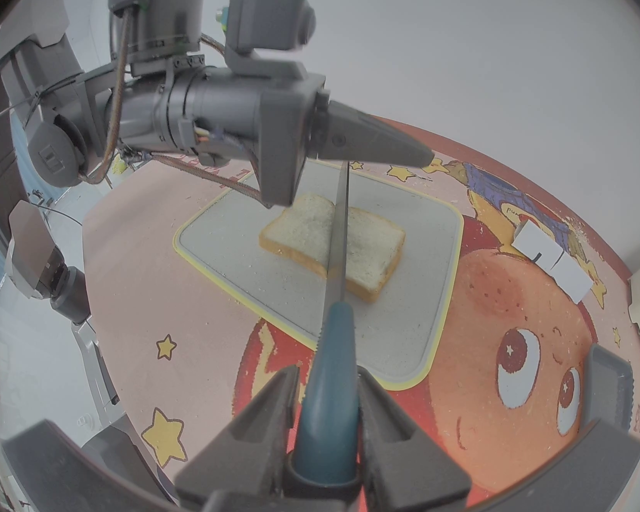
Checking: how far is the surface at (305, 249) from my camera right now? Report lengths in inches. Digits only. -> 6.0
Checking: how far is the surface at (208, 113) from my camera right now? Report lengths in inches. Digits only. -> 3.1
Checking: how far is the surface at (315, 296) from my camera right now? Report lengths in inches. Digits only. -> 5.6
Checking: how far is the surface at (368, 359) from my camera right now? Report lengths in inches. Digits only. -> 4.5
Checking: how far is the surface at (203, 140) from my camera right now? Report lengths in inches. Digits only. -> 3.4
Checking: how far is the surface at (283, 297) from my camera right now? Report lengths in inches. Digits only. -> 5.7
